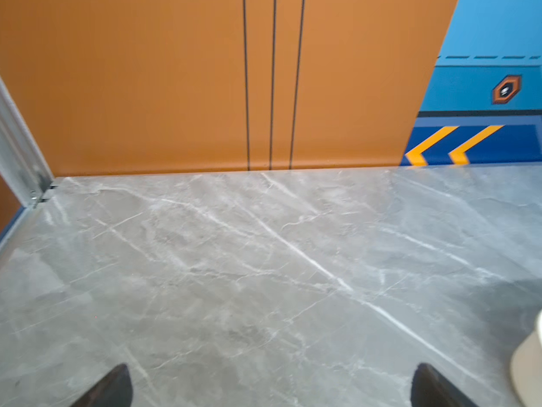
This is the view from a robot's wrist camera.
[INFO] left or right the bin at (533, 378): right
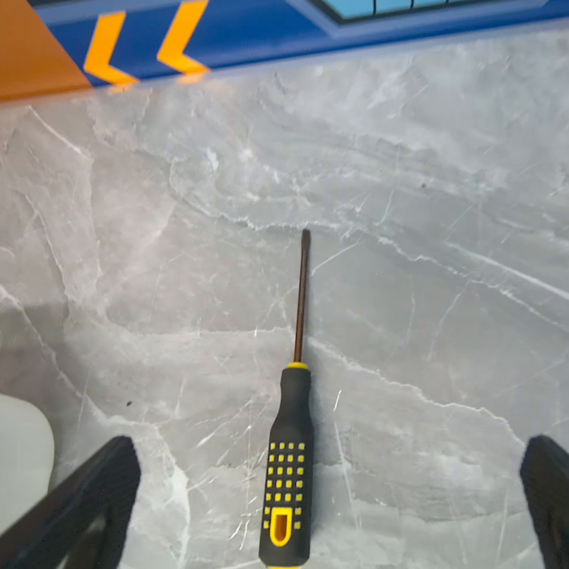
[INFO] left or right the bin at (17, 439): left
